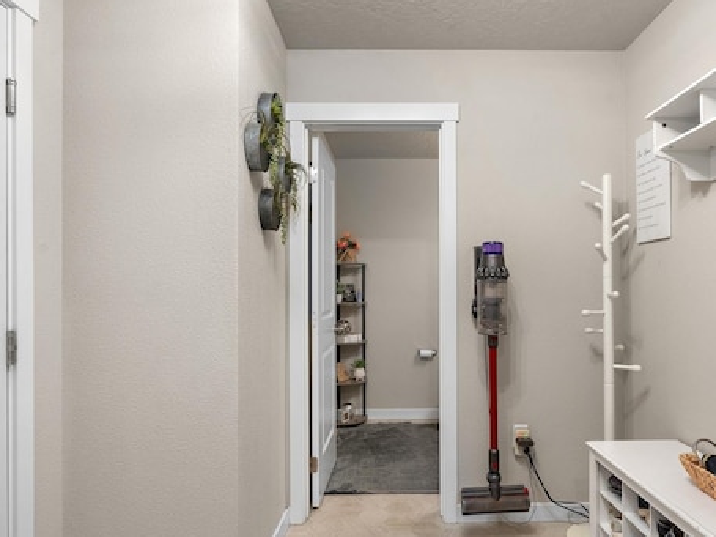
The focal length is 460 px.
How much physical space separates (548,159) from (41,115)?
7.15 feet

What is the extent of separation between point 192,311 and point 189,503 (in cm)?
67

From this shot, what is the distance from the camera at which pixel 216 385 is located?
1637 mm

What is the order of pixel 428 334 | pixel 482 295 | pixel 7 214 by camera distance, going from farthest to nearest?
pixel 428 334 > pixel 482 295 > pixel 7 214

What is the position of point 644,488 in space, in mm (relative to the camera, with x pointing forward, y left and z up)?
(1382, -941, -723)

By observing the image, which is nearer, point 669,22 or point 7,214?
point 7,214

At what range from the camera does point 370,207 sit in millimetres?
4591

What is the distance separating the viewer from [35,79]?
1.61 meters

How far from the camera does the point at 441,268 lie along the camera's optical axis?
8.00ft

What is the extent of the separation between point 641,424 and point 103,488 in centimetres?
234

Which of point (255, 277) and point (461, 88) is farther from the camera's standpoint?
point (461, 88)

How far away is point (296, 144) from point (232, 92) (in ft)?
2.70

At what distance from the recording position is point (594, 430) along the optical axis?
229 cm

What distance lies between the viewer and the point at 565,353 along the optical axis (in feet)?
7.63

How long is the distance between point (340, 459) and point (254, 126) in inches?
97.8

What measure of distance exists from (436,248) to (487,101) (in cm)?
221

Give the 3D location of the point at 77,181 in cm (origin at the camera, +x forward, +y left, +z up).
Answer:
(172, 96, 29)

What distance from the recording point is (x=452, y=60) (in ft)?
8.10

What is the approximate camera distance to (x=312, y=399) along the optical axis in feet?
8.18

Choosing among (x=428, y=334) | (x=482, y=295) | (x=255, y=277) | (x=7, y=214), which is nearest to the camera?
(x=7, y=214)

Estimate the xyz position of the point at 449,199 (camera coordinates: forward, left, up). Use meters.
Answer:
(2.41, -0.49, 0.36)

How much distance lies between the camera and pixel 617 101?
239 centimetres

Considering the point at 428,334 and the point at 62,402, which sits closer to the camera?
the point at 62,402
